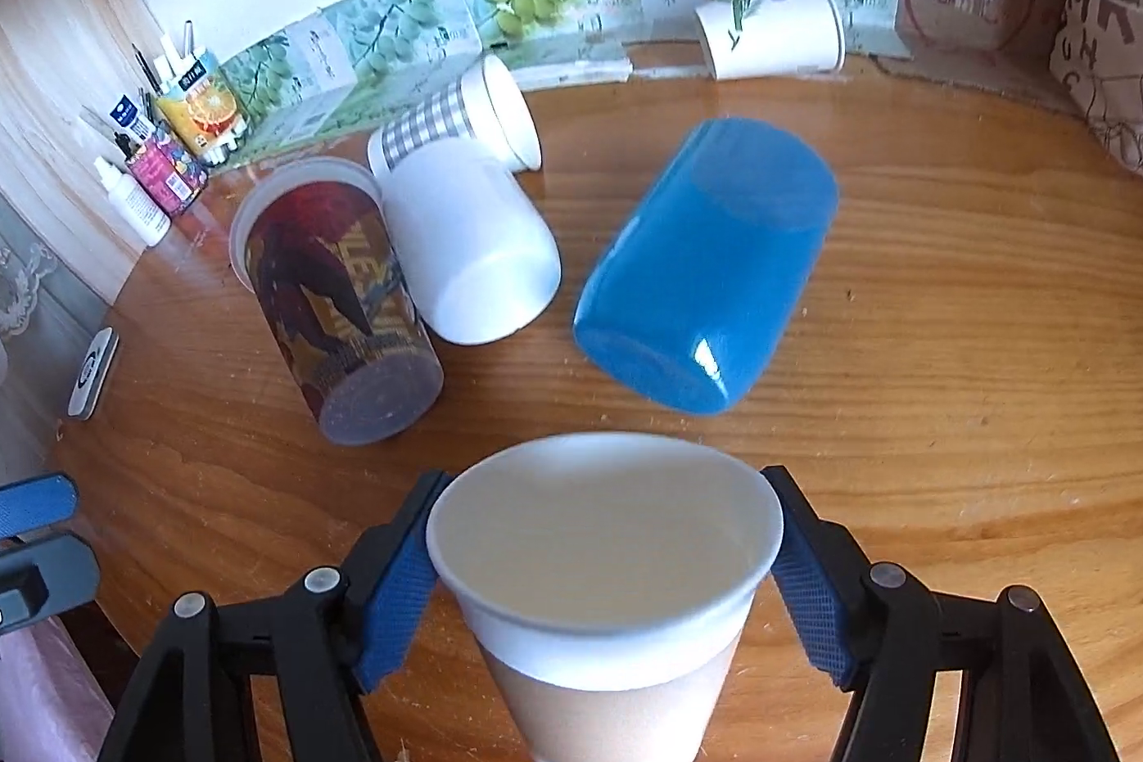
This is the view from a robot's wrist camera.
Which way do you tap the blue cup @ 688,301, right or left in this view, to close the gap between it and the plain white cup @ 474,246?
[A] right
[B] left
B

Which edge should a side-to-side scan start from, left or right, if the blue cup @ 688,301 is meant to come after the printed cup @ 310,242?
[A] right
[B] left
B

